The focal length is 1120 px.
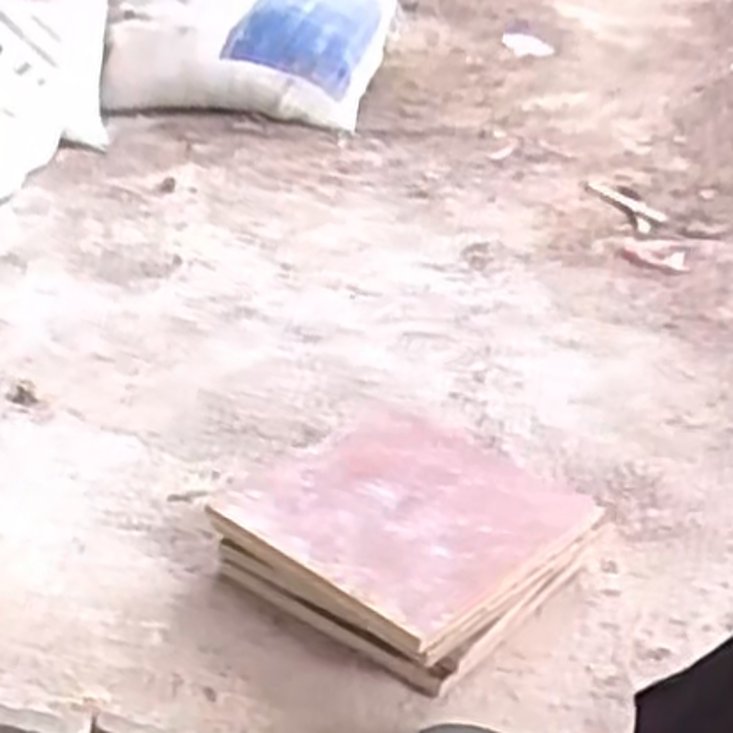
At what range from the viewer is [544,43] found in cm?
231.1

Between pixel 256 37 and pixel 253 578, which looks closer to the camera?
pixel 253 578

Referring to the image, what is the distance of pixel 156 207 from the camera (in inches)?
62.15

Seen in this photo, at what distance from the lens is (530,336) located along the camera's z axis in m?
1.346

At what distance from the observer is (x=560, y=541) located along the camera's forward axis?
3.119 feet

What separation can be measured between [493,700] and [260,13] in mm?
1229

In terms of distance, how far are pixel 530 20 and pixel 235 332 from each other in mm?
1386

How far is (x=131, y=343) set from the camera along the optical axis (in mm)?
1289

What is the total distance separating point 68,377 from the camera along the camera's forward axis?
1219 millimetres

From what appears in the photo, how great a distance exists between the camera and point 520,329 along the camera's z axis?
53.41 inches

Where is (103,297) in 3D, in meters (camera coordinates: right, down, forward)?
(-0.309, -0.076, 1.363)

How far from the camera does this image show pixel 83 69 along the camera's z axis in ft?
5.773

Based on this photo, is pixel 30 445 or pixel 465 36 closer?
pixel 30 445

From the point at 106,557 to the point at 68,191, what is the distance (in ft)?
2.588

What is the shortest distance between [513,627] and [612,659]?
0.290 feet

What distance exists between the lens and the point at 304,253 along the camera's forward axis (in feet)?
4.882

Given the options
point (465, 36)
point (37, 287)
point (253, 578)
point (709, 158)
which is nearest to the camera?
point (253, 578)

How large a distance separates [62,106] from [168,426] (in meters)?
0.749

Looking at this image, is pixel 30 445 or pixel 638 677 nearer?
pixel 638 677

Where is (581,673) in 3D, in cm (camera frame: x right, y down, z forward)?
(17.8, 25.4, 89.5)

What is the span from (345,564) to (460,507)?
0.131m

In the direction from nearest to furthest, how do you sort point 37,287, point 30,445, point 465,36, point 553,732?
point 553,732 < point 30,445 < point 37,287 < point 465,36

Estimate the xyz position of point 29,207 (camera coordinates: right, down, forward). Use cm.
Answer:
(-45.2, -20.6, 158.0)
